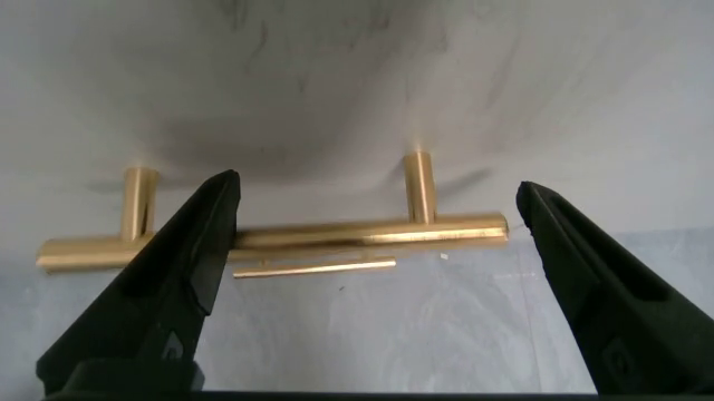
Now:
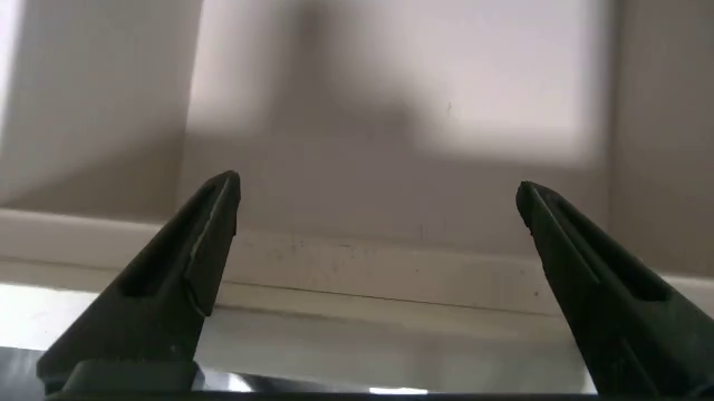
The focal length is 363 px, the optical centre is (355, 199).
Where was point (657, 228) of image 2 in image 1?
out of view
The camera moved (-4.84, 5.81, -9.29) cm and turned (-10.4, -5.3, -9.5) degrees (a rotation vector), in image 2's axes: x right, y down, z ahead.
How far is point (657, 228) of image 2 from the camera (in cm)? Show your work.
In image 1: out of view, so can't triangulate
Depth by eye ≈ 19.8 cm
